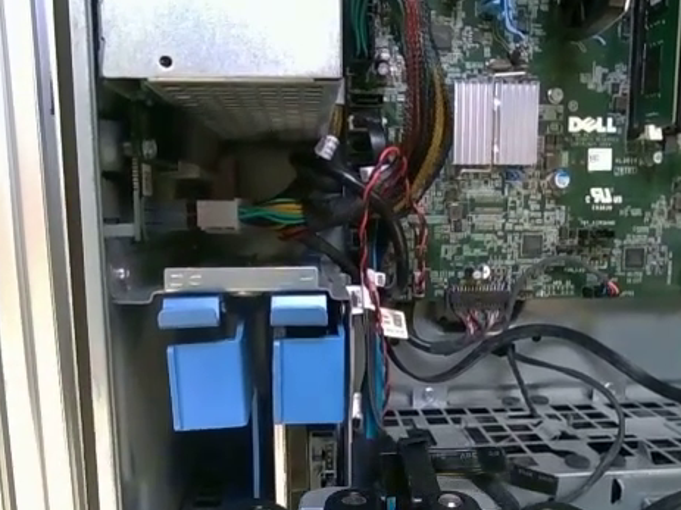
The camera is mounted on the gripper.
- Checking: how far is the spot at pixel (419, 188) from my camera right now? Give it in mm.
- The spot at pixel (419, 188) sits about 250 mm away.
- If you measured straight from the spot at pixel (465, 343) to the spot at pixel (594, 284) with a ruler, what would you get? Give it in mm.
- The distance is about 81 mm.
- Please report the distance between the lens and the spot at pixel (465, 343). Give it in mm.
- I'd estimate 303 mm.
- I want the one farther from the camera, the spot at pixel (399, 297) or the spot at pixel (19, 296).
- I think the spot at pixel (19, 296).
